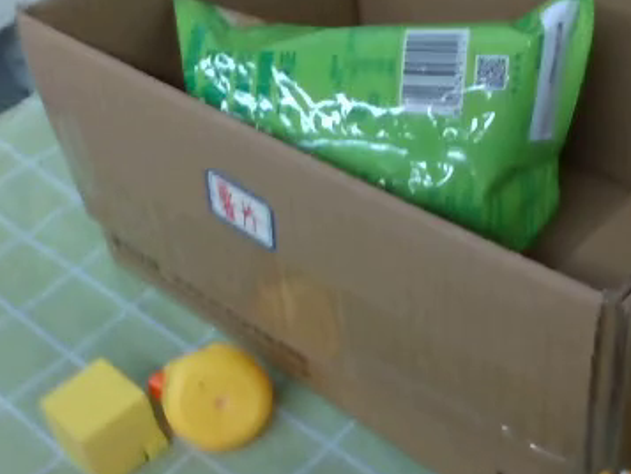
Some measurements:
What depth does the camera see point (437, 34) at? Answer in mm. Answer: 479 millimeters
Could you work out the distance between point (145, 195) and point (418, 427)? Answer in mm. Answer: 158 millimeters
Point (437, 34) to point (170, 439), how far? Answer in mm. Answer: 214 millimeters
